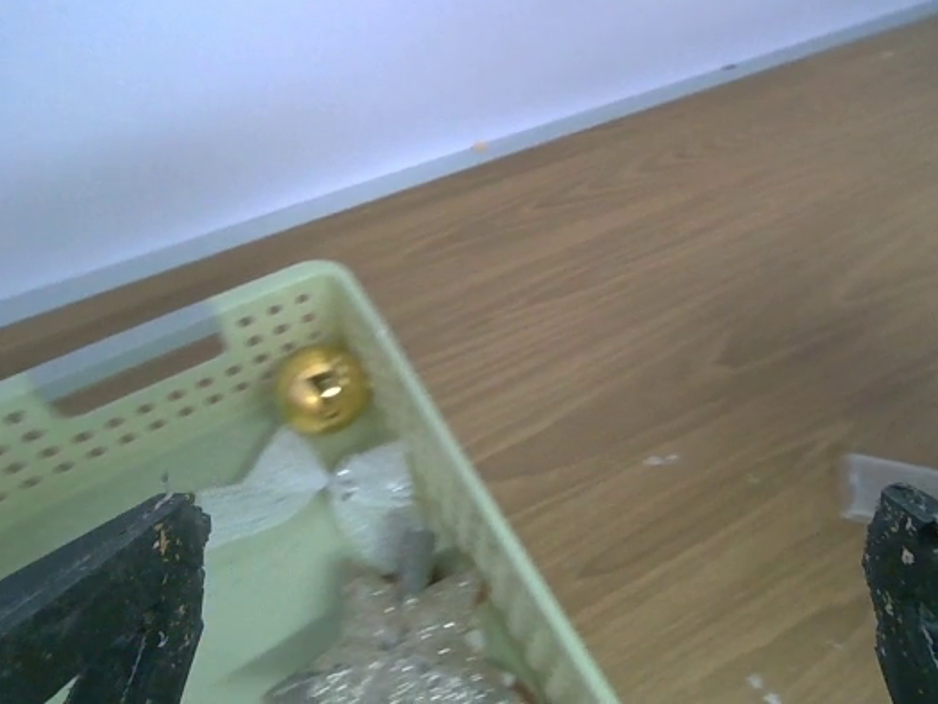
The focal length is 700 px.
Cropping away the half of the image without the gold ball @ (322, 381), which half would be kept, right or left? Left.
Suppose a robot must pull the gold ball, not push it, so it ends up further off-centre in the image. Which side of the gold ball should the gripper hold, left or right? Left.
